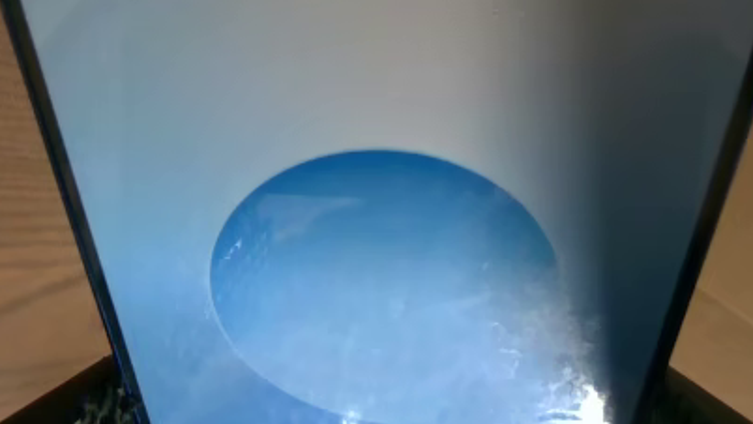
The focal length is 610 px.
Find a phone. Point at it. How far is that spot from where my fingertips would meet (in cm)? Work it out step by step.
Where the fingertips would meet: pixel (386, 392), depth: about 9.5 cm
Phone: pixel (398, 74), depth: about 6.5 cm
Ahead = object depth - fingertip depth = 6.5 - 9.5 = -3.0 cm
Right of the fingertips: about 0.2 cm
Down from the fingertips: about -4.5 cm
Total distance = sqrt(ahead^2 + right^2 + down^2) = sqrt((-3.0)^2 + 0.2^2 + (-4.5)^2) = 5.4 cm
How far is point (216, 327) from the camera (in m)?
0.081
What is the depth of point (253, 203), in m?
0.073
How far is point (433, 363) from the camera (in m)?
0.082
